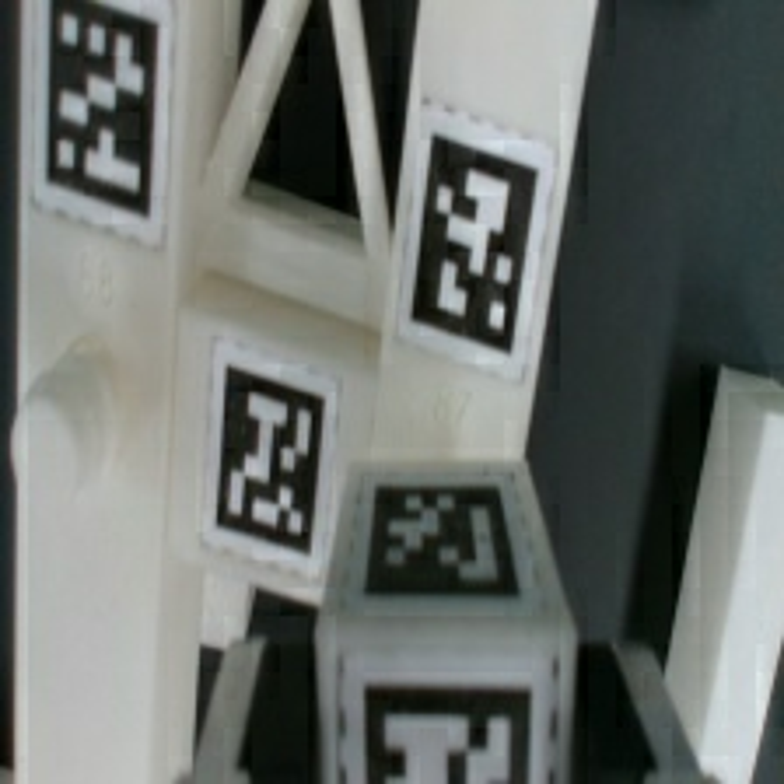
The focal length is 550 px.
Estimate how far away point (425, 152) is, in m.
0.102
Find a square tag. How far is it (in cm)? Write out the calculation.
Location: (477, 225)
Opposite edges: (411, 233), (539, 251)
Size in the image = sqrt((539 - 411)**2 + (251 - 233)**2) = 129 px
Actual size ~ 2.4 cm
Depth = focal length * actual size / size in the image = 550 * 2.4 / 129 = 10.2 cm
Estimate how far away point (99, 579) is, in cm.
11.7
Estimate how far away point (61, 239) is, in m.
0.108
